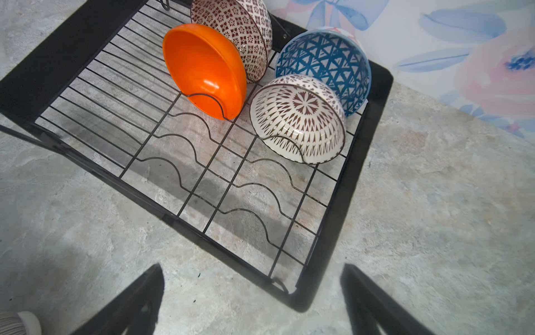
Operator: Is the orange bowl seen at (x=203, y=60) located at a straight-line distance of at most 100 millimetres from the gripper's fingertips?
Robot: No.
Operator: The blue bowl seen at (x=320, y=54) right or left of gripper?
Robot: right
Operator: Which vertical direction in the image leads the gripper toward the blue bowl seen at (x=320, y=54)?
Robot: up
